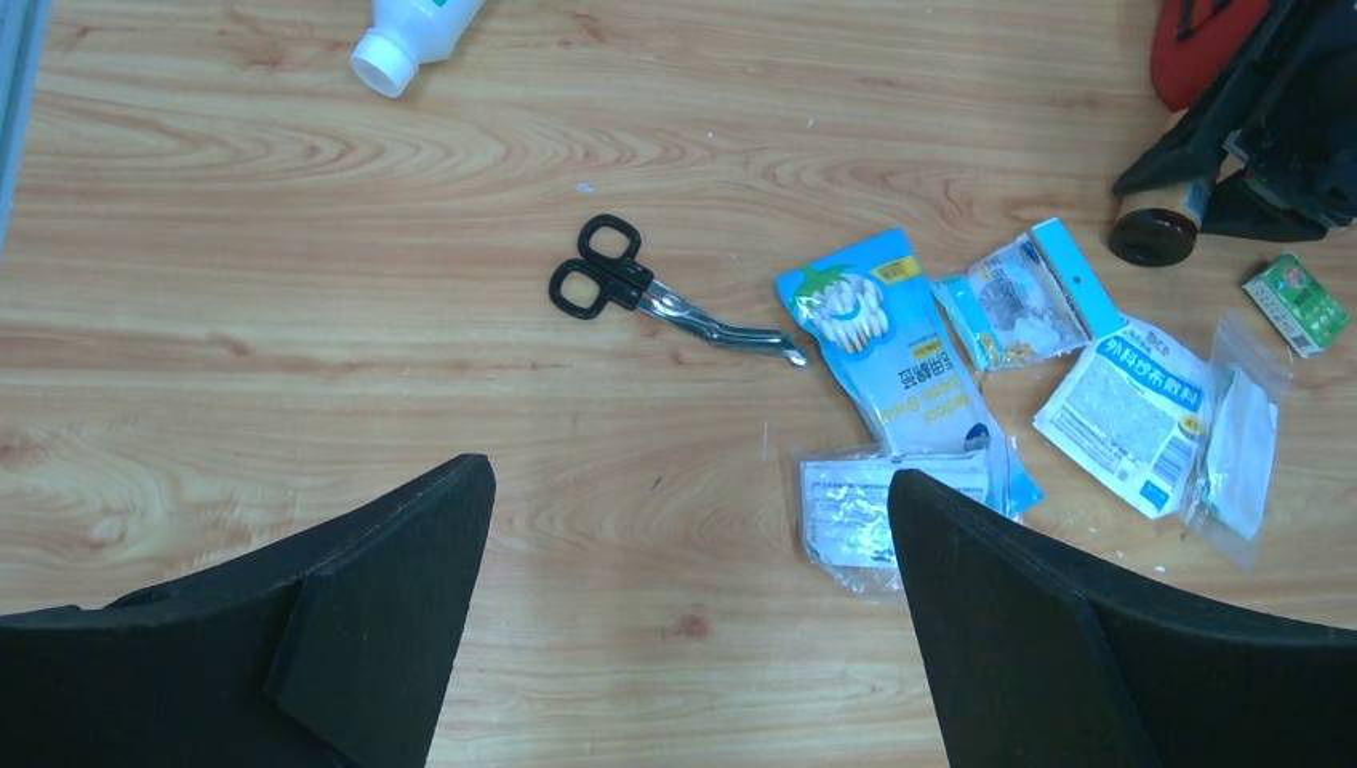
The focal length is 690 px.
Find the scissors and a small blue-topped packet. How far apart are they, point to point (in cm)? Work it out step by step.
Scissors: at (629, 287), depth ≈ 37.9 cm
Small blue-topped packet: at (1029, 308), depth ≈ 39.8 cm
Offset across the image ≈ 23.0 cm
Depth offset = 39.8 - 37.9 = 1.9 cm
Straight-line distance = √(offset across the image² + depth offset²) = √(23.0² + 1.9²) = 23.1 cm
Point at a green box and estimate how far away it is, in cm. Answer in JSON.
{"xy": [1293, 300], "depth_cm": 42.7}
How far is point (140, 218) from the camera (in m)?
0.352
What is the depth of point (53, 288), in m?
0.340
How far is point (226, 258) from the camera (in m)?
0.355
